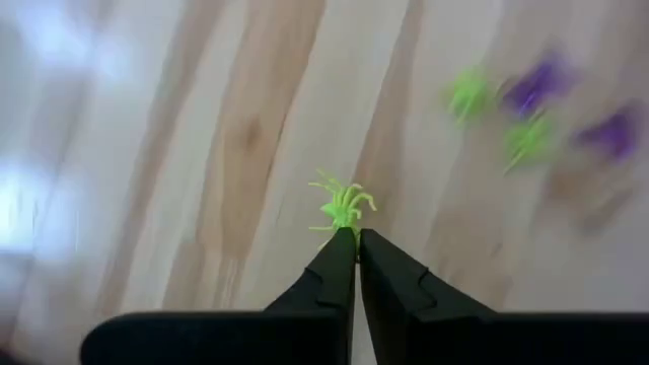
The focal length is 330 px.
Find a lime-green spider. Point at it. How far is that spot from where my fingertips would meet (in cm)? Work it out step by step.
Where the fingertips would meet: pixel (357, 242), depth ≈ 11.0 cm
Lime-green spider: pixel (528, 136), depth ≈ 16.0 cm
Ahead = object depth − fingertip depth = 16.0 − 11.0 = 5.0 cm
Right of the fingertips ≈ 8.8 cm
Down from the fingertips ≈ -4.3 cm
Straight-line distance = √(ahead² + right² + down²) = √(5.0² + 8.8² + (-4.3)²) = 11.0 cm
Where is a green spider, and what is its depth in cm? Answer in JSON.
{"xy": [341, 209], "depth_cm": 17.4}
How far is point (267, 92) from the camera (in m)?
0.186
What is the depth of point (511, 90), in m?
0.162
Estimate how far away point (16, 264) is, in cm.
21.6
